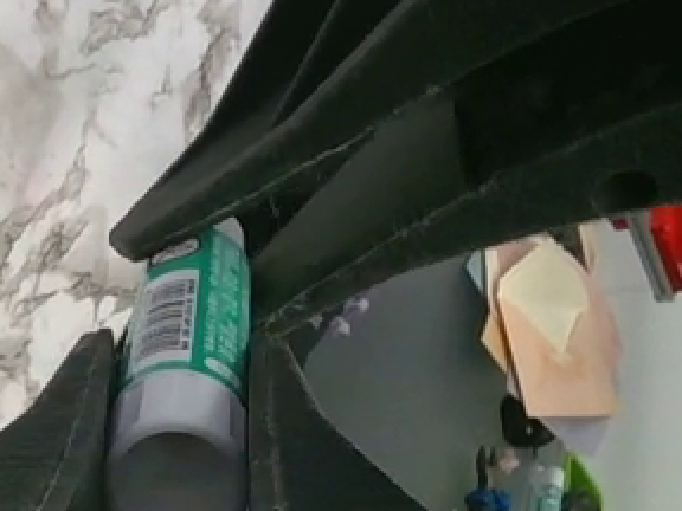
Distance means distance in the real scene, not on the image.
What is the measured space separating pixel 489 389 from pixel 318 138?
0.773 meters

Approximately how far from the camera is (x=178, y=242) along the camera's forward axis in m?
0.160

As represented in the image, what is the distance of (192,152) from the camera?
171mm

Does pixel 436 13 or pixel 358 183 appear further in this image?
pixel 358 183

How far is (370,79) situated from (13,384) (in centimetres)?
32.8

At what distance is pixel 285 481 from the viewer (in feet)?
0.287

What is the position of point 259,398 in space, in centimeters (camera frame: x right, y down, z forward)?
(-1.0, 1.7, 11.3)

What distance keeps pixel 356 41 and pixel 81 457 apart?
9.6cm

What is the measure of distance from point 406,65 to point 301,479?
7.3 cm

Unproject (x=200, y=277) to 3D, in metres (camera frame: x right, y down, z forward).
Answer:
(-0.022, 0.004, 0.146)

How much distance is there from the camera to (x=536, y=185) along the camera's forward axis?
14.7cm

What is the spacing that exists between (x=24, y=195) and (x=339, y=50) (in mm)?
315

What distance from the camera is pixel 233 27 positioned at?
619 mm

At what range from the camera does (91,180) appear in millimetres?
480

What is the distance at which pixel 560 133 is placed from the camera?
144 mm

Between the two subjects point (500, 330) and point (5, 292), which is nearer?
point (5, 292)

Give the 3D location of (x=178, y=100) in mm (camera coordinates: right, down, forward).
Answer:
(-99, -94, 556)

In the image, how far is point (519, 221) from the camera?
0.151m

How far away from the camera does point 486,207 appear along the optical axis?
150mm

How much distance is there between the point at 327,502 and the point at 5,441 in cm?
3.6

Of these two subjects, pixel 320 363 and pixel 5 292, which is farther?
pixel 320 363

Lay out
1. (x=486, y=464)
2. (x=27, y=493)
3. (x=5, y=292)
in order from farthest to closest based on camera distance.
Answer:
1. (x=486, y=464)
2. (x=5, y=292)
3. (x=27, y=493)

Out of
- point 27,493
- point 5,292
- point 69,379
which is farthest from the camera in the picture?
point 5,292
